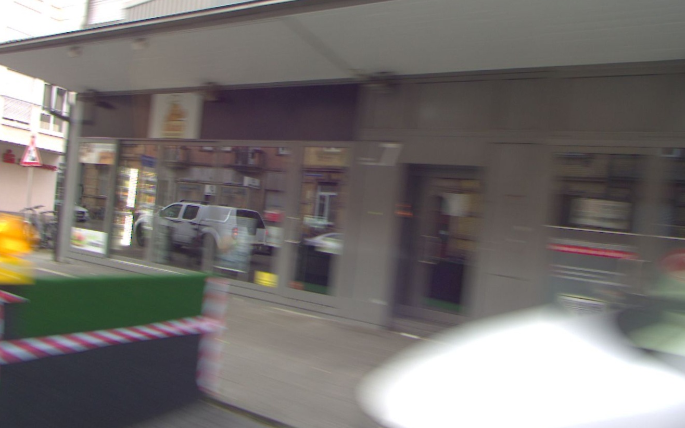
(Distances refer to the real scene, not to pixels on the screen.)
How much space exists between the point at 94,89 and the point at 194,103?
264 cm

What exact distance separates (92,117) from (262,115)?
14.4 ft

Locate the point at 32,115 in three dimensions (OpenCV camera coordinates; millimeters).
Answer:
(-13926, -4176, 22812)

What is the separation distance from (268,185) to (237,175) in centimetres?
111

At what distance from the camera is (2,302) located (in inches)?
257

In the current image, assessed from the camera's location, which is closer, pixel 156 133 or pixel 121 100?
pixel 156 133

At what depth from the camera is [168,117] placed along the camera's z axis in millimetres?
9366

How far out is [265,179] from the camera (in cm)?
1463

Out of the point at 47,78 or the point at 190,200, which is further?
the point at 190,200

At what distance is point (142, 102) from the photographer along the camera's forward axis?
9757 mm

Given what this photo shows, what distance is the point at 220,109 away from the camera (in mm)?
8669

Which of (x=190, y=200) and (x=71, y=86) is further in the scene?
(x=190, y=200)

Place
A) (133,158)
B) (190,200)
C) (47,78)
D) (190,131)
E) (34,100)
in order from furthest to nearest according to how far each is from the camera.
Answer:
1. (34,100)
2. (190,200)
3. (133,158)
4. (47,78)
5. (190,131)

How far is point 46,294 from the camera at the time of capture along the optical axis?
24.0 ft

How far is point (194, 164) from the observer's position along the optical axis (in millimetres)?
13443

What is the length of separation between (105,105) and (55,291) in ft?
14.0

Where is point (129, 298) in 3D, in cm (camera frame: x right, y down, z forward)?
(-321, 121, 752)

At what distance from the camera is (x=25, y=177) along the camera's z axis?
24975 mm

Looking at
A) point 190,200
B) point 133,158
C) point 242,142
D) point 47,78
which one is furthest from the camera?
point 190,200

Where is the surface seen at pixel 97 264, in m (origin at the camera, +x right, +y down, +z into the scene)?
(-4.95, 0.98, 10.09)

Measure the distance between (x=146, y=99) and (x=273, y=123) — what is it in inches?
124

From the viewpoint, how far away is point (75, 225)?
10.6 meters

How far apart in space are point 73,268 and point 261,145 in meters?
4.92
